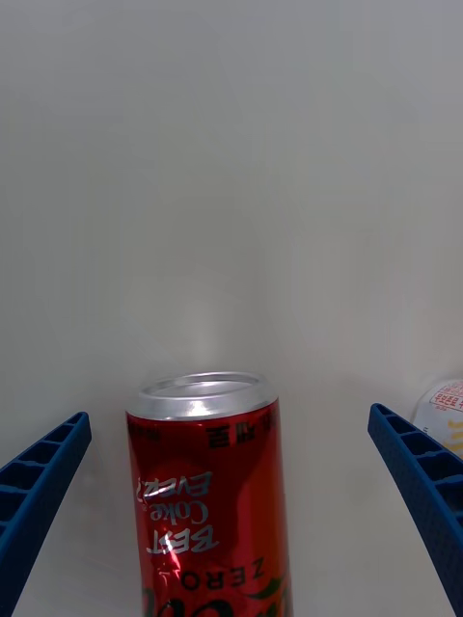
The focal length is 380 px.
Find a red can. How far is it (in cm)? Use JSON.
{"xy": [212, 500], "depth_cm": 10.7}
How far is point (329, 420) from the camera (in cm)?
17.7
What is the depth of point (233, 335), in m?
0.165
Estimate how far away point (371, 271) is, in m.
0.184
